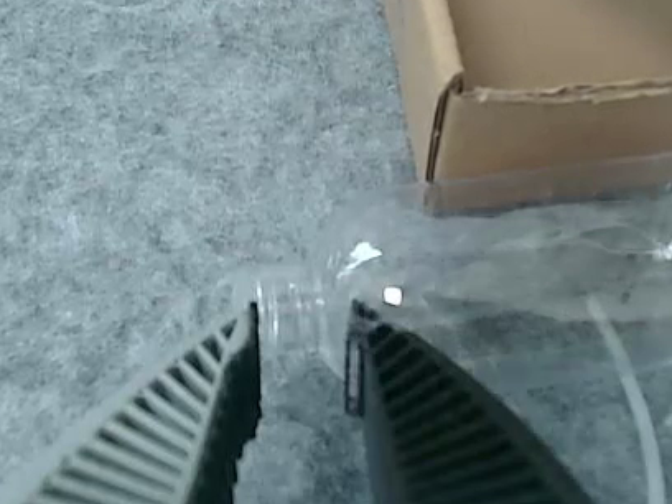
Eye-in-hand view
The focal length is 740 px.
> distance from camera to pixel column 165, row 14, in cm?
21.5 centimetres
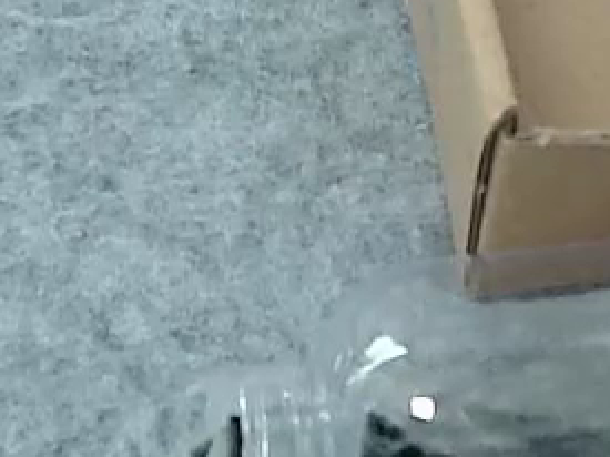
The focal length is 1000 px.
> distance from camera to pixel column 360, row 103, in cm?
20.5 centimetres
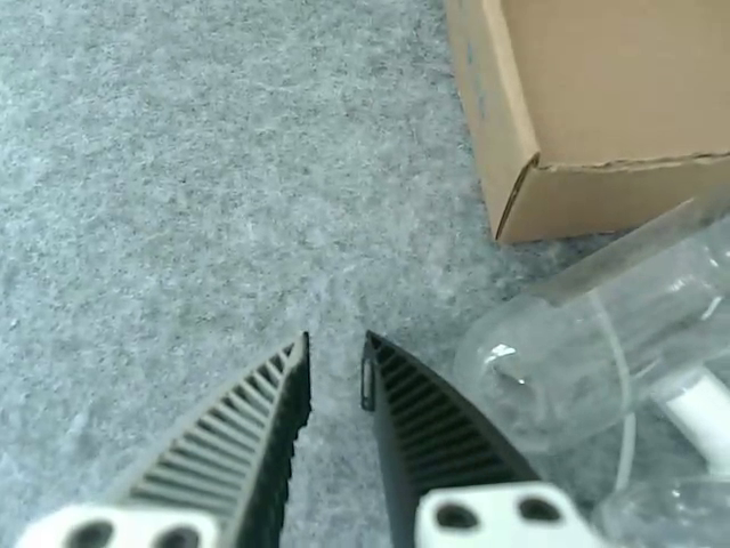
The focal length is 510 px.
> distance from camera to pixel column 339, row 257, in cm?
19.7 centimetres
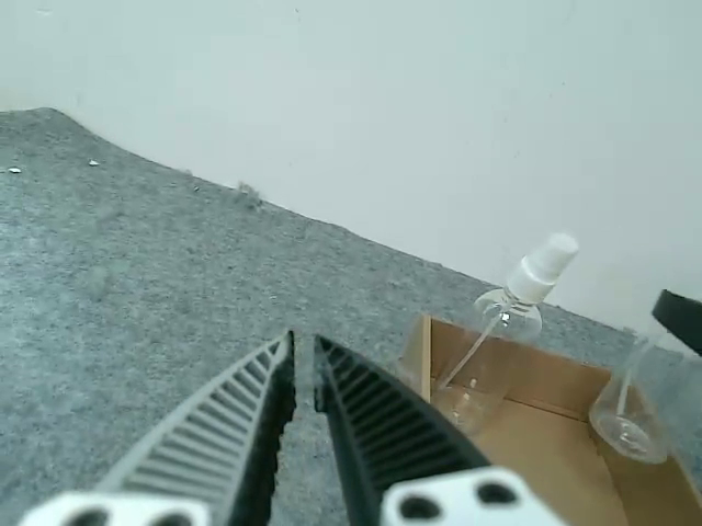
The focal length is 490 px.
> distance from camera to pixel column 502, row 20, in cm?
38.8 centimetres
